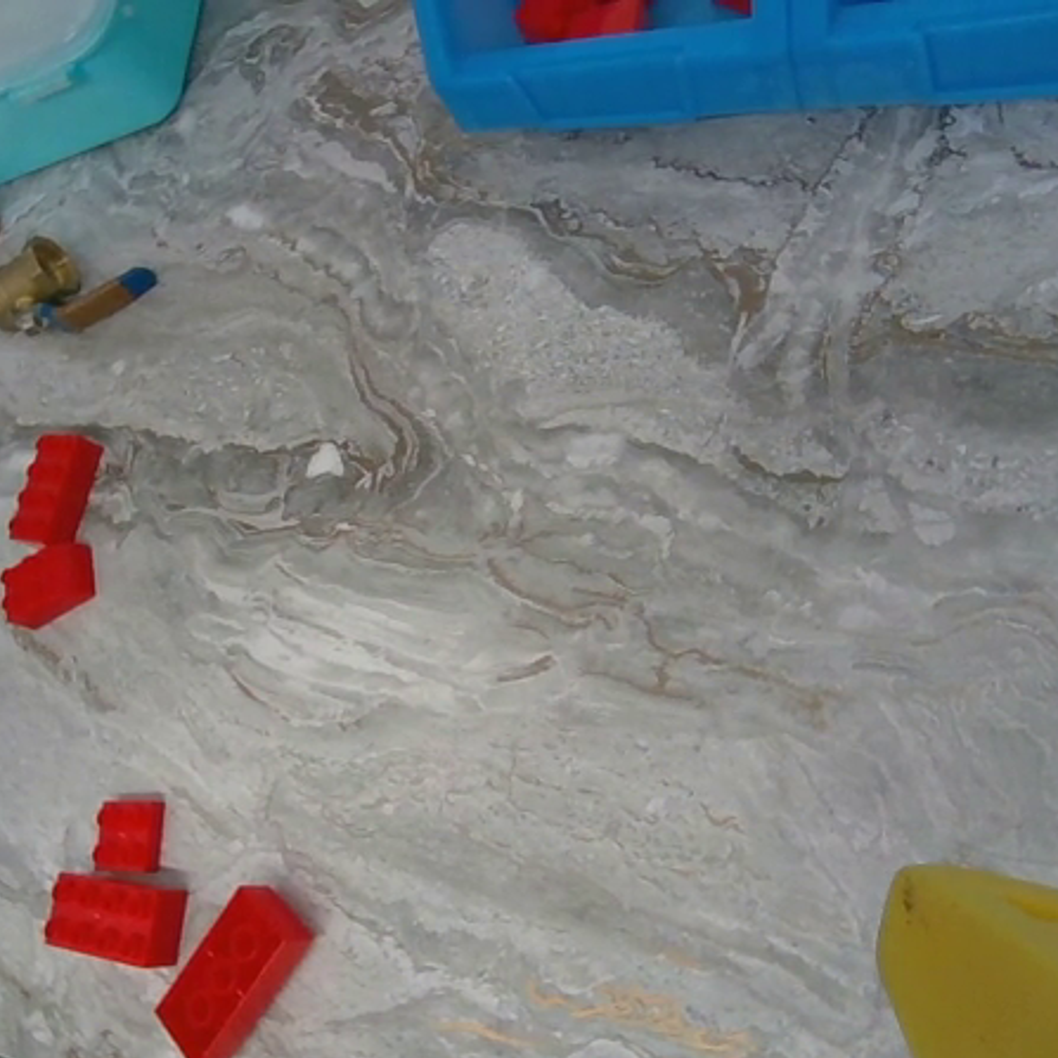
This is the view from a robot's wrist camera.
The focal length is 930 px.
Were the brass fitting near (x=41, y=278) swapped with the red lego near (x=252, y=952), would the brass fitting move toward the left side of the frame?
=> no
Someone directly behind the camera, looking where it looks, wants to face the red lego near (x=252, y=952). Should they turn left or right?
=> left
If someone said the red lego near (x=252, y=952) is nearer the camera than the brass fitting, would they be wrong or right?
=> right
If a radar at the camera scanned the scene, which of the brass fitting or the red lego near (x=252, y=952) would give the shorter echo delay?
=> the red lego
